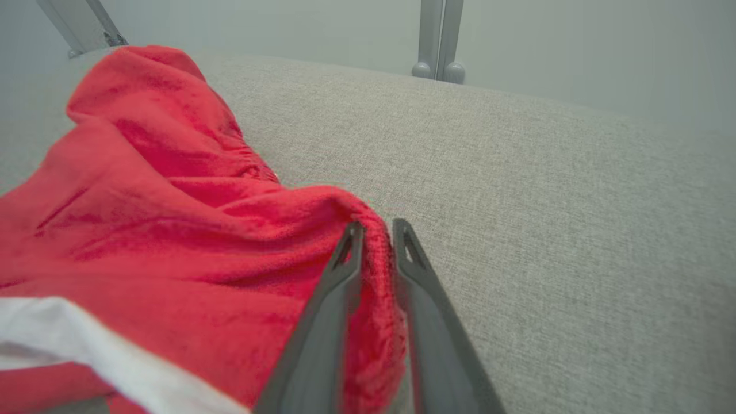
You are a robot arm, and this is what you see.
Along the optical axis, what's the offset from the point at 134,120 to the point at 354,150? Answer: Roughly 62 mm
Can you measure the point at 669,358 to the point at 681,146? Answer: Roughly 178 mm
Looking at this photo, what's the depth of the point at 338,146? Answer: Roughly 207 mm
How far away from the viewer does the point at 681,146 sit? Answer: Roughly 202 mm
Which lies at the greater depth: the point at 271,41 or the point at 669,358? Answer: The point at 271,41
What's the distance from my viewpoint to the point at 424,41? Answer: Roughly 542 mm
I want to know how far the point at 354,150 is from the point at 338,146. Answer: Roughly 13 mm
